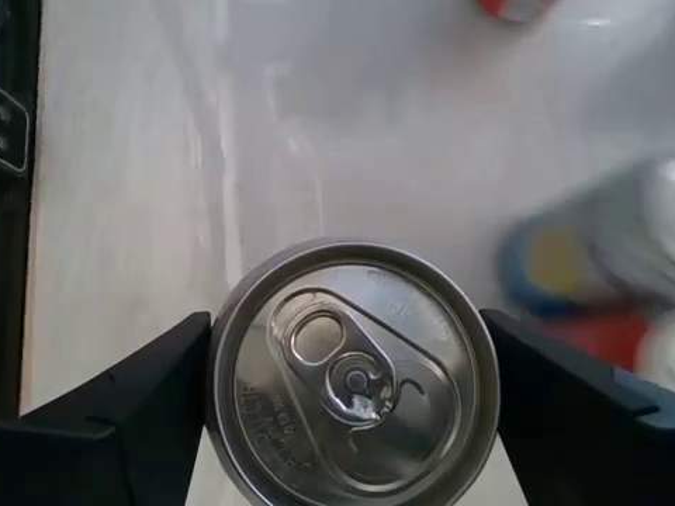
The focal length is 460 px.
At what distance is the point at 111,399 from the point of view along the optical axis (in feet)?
0.206

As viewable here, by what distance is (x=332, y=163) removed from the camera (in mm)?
304

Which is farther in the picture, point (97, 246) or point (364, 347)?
point (97, 246)

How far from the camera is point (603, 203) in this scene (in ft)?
0.676

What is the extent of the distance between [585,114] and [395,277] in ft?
1.006

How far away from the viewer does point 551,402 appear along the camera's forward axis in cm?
7.6

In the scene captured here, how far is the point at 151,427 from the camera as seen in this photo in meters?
0.066

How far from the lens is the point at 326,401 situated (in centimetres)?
8.4

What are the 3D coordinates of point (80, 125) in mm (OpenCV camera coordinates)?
(-172, -85, 291)

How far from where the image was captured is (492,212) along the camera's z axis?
0.310 meters

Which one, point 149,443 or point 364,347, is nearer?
point 149,443

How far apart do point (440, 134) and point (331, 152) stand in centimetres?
7.7

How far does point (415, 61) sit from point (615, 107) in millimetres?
145

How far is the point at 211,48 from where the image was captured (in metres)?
0.312

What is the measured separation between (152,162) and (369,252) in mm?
242

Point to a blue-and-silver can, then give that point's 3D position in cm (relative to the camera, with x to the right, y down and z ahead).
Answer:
[355,373], at (0.3, 2.3, 8.6)

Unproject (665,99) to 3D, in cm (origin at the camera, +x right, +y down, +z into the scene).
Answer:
(23.3, -11.0, 34.2)

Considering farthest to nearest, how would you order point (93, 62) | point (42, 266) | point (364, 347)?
1. point (93, 62)
2. point (42, 266)
3. point (364, 347)
